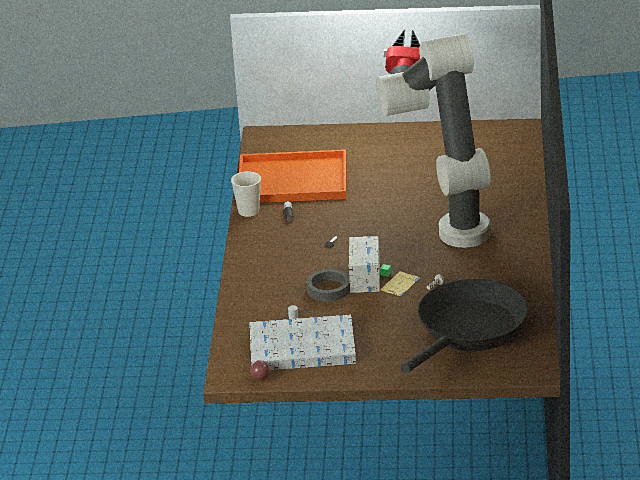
Q1. Check whether the width of the box at [364, 264] is under 0.03 metres. Write 1 for yes and 0 for no.
A1. 0

Q2. How far away from the viewer does the pan sit? Answer in metres. Just the number.
A2. 5.05

